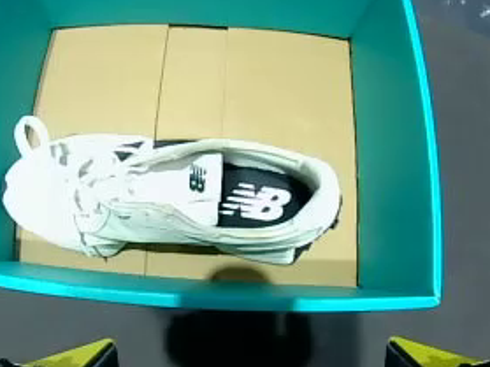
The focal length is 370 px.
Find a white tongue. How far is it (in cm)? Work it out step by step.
Position in the image: (187, 187)
Opposite edges: (137, 182), (221, 190)
Apparent span = √((221 − 137)² + (190 − 182)²) = 84 px
Physical span ≈ 6.1 cm
Depth = focal length × physical span ÷ apparent span = 370 × 6.1 ÷ 84 = 26.9 cm
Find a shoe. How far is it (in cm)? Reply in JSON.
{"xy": [93, 194], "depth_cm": 25.9}
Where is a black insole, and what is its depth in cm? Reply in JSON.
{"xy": [257, 195], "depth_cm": 30.8}
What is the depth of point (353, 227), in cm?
37.0
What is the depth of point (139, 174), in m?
0.261
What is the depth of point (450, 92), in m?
0.417
